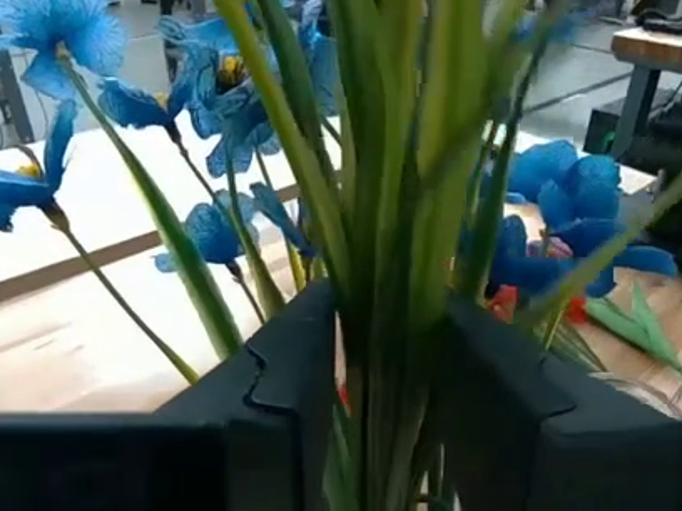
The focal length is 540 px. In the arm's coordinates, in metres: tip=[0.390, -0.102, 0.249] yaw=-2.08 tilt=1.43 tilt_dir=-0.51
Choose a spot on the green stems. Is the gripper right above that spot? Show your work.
Green stems: pixel (393, 196)
Where the gripper would land: (386, 309)
Offset right in the picture: about -0.001 m
Offset up in the picture: about -0.004 m
Picture right, in the arm's axes = (cos(yaw), sin(yaw)) = (cos(-2.08), sin(-2.08)) = (-0.487, -0.873)
Picture up, in the arm's axes = (-sin(yaw), cos(yaw)) = (0.873, -0.487)
Move = offset right * picture right + offset up * picture up = -0.001 * (-0.487, -0.873) + (-0.004) * (0.873, -0.487) = (-0.003, 0.003) m
New position = tip + move = (0.390, -0.102) + (-0.003, 0.003) = (0.387, -0.099) m
Length of the move = sqrt((-0.003)^2 + 0.003^2) = 0.004 m
Lined up (within 0.02 m)? 0.004 < 0.02, so yes
